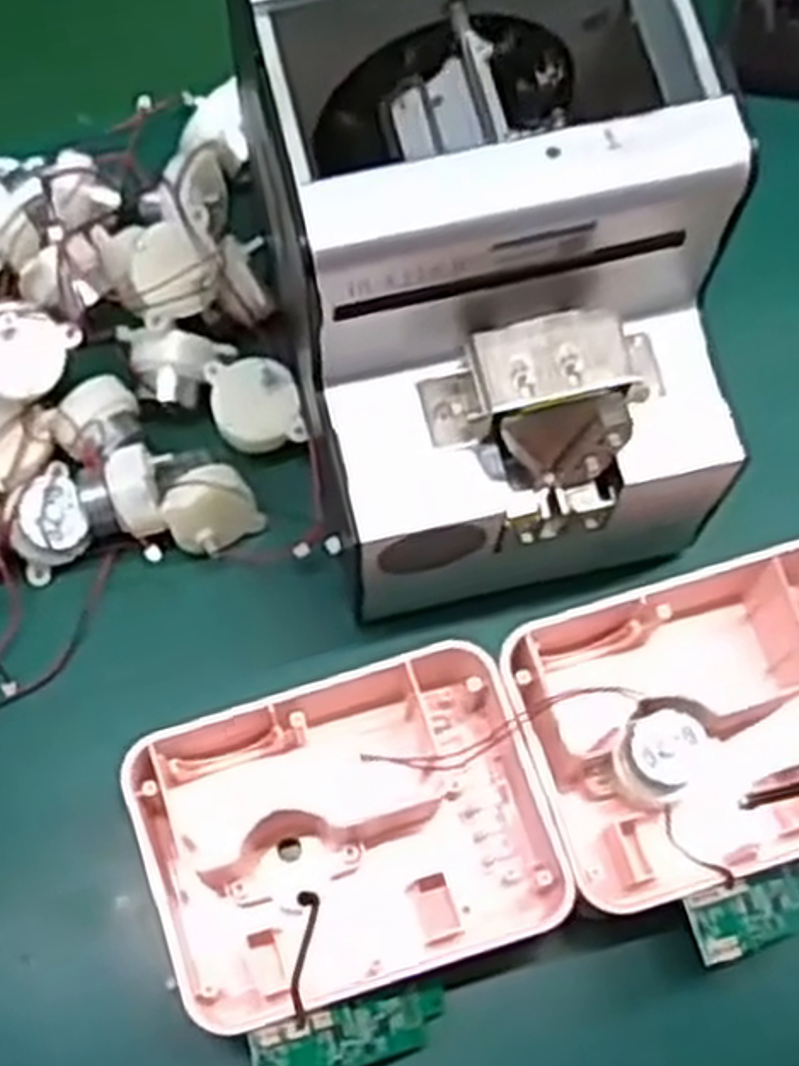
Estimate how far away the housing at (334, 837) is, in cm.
41.4
